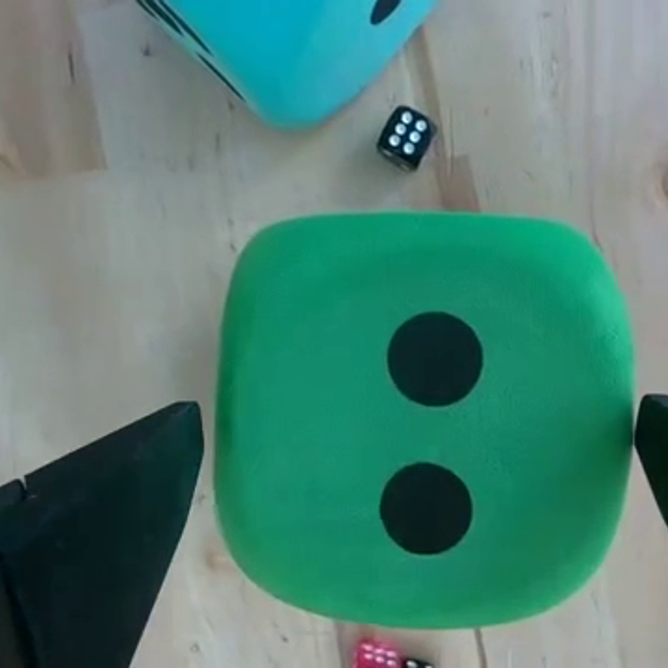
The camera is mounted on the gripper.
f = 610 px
Edge to edge, how wide is the bright green foam die? In cm, please.
approximately 7.4 cm
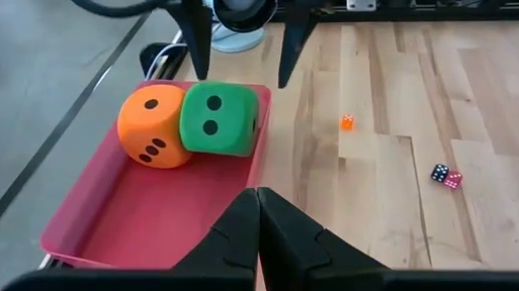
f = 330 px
Edge to edge, how wide is the bright green die near (x=218, y=119)? In cm, please.
approximately 8.9 cm
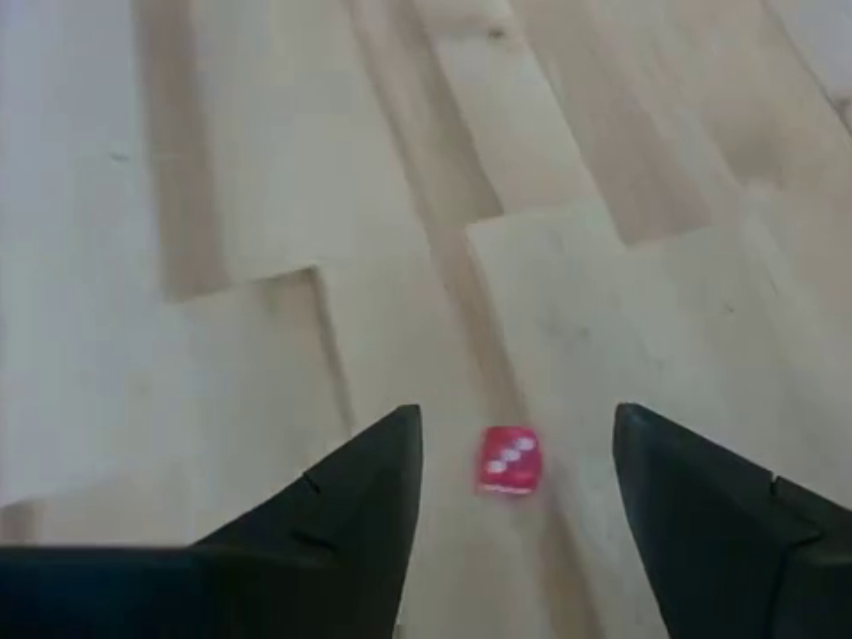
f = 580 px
Edge to edge, how wide is the tiny red die? In cm, please.
approximately 1.5 cm
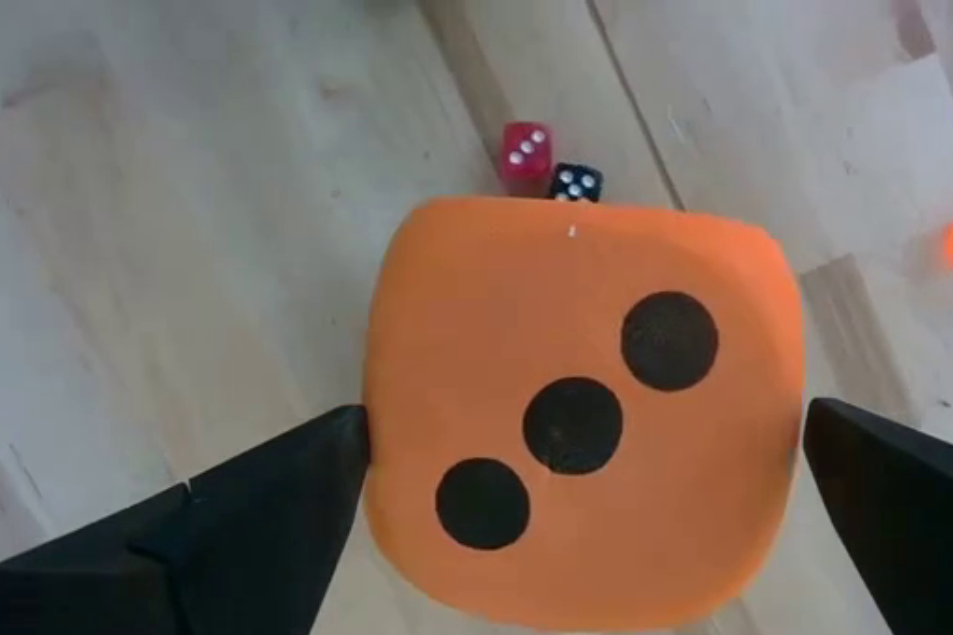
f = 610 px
Edge to edge, how wide is the orange die? In cm, please.
approximately 7.5 cm
